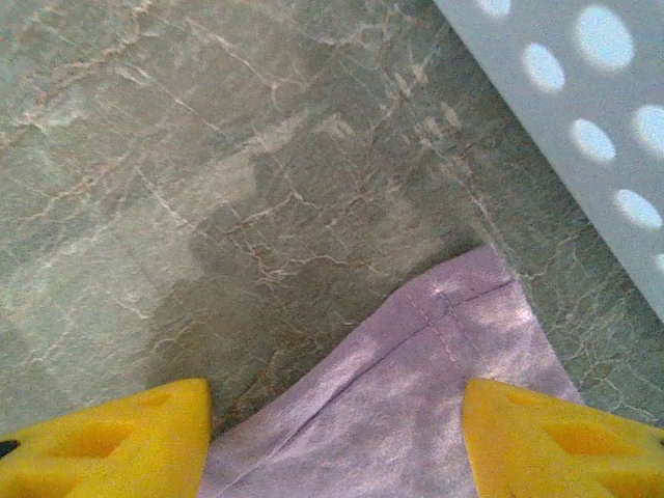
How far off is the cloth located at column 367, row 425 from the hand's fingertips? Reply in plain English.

The separation between the fingertips and the cloth measures 0.4 inches.

